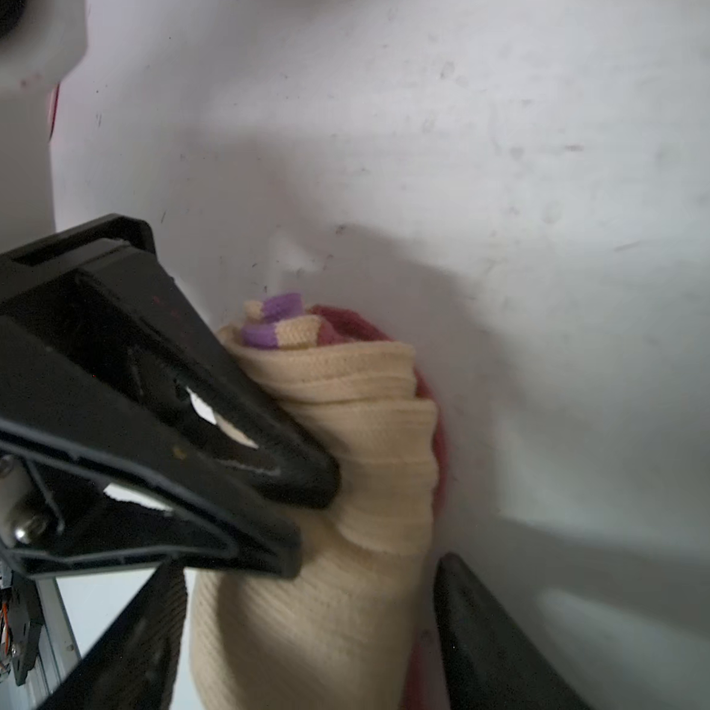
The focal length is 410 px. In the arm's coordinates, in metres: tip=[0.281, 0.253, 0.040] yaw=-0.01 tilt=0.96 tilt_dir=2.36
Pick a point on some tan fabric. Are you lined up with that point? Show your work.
Tan fabric: at (304, 643)
Where the gripper would land, going straight down: (307, 574)
Offset right in the picture ≈ 0.004 m
Offset up in the picture ≈ -0.011 m
Picture right, in the arm's axes = (cos(yaw), sin(yaw)) = (cos(-0.01), sin(-0.01)) = (1.000, -0.010)
Picture up, in the arm's axes = (-sin(yaw), cos(yaw)) = (0.010, 1.000)
Move = offset right × picture right + offset up × picture up = 0.004 × (1.000, -0.010) + (-0.011) × (0.010, 1.000) = (0.004, -0.011) m
Target = tip + move = (0.281, 0.253) + (0.004, -0.011) = (0.285, 0.242) m
Distance to move = √(0.004² + (-0.011)²) = 0.012 m
Lined up (within 0.02 m)? 0.012 < 0.02, so yes
